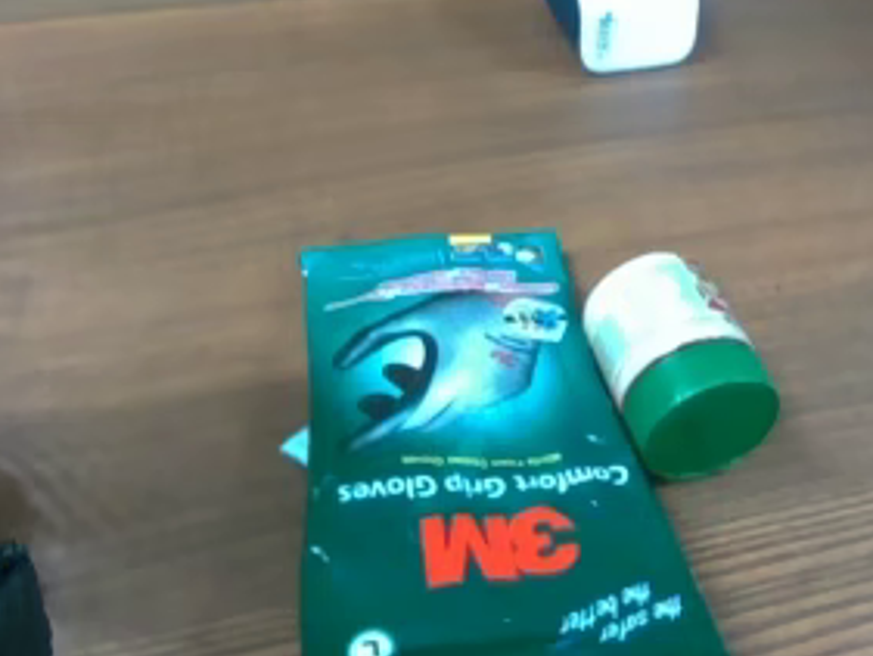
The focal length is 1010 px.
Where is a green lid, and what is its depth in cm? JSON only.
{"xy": [700, 408], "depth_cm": 42.1}
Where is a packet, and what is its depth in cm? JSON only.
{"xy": [507, 620], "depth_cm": 33.9}
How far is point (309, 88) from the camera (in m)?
0.677
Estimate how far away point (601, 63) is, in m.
0.704
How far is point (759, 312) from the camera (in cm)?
54.0
